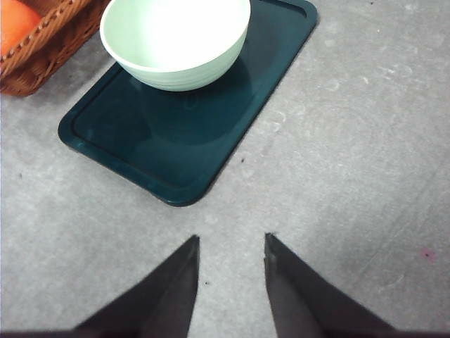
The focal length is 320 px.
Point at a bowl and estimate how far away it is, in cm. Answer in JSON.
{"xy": [177, 45], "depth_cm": 33.2}
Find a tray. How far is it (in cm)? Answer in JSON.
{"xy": [167, 141], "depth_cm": 29.3}
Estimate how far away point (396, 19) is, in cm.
34.2
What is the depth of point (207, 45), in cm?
32.9
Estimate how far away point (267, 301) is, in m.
0.230
